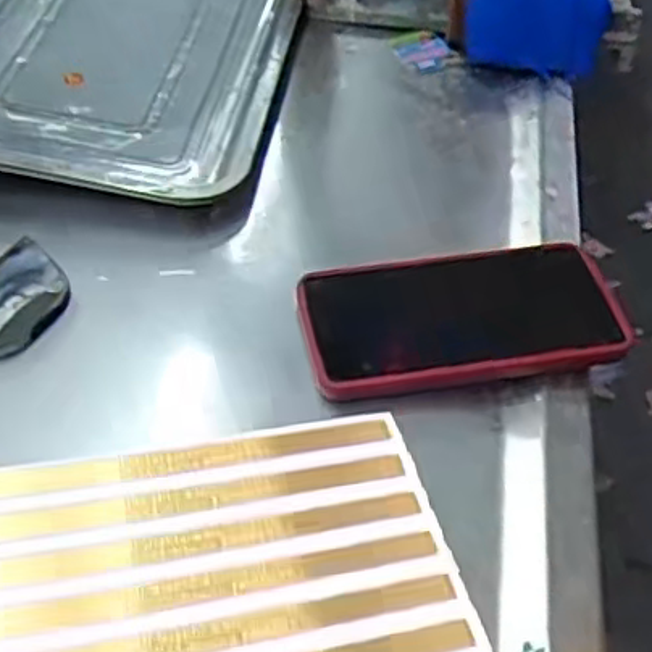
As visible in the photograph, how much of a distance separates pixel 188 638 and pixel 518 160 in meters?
0.440

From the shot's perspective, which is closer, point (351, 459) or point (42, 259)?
point (351, 459)

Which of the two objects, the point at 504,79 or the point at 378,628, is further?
the point at 504,79

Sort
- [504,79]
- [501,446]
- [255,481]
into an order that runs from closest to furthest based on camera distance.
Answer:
[255,481]
[501,446]
[504,79]

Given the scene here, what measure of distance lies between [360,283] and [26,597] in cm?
29.4

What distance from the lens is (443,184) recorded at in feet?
1.968

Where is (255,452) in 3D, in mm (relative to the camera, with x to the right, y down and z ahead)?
(-23, 42, 298)

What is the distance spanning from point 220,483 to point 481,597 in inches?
7.68

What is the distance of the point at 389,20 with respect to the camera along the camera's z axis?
69.9cm

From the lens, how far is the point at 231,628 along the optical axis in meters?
0.258

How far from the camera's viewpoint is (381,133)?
0.623 metres

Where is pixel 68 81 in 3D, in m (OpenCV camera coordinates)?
(-0.179, -0.170, 0.615)

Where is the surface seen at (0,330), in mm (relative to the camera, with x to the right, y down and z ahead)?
(-169, 2, 463)

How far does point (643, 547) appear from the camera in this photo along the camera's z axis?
4.104 feet

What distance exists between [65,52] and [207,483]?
0.442 m

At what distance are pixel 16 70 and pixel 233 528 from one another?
1.463 ft

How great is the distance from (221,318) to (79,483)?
38.9 centimetres

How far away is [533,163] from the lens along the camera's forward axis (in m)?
0.605

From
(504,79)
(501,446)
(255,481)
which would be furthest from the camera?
(504,79)

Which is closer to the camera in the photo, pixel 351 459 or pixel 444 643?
pixel 444 643

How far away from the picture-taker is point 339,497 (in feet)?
0.955

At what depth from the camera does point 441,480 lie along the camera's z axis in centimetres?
45.3

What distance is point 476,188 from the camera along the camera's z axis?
0.596m
